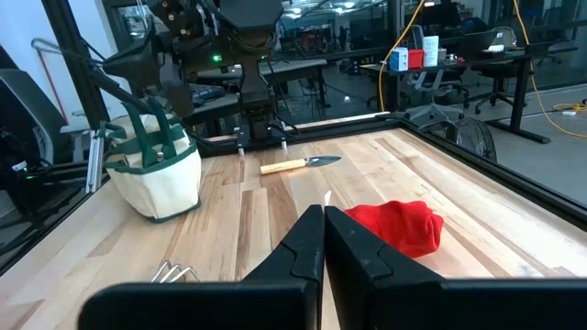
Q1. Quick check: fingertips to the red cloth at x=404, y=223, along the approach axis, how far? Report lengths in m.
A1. Around 0.18 meters.

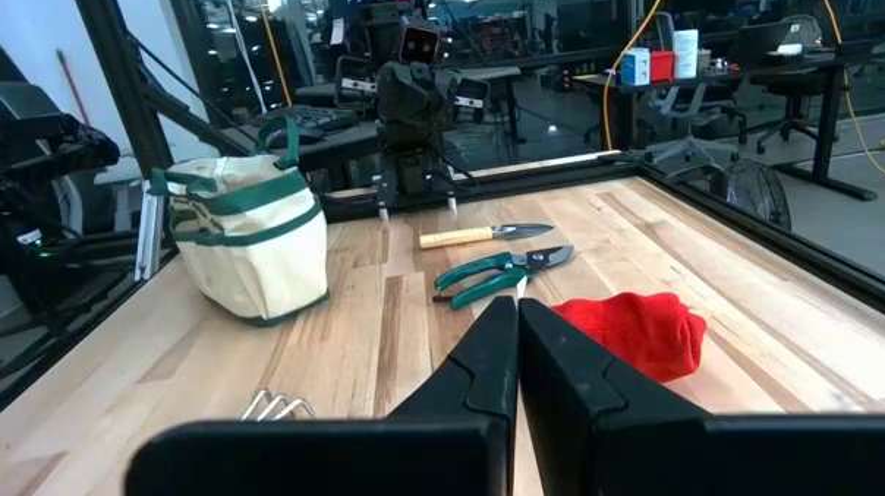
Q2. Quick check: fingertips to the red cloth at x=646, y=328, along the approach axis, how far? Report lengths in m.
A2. Around 0.18 meters.

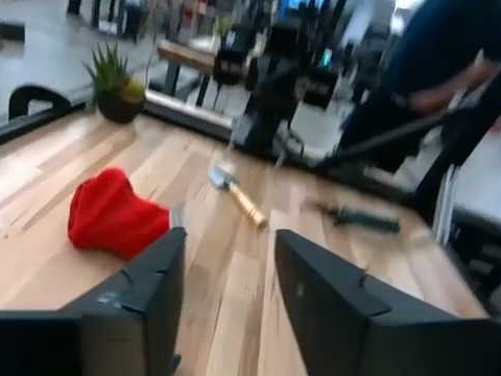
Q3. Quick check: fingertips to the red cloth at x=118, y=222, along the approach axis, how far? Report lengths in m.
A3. Around 0.22 meters.

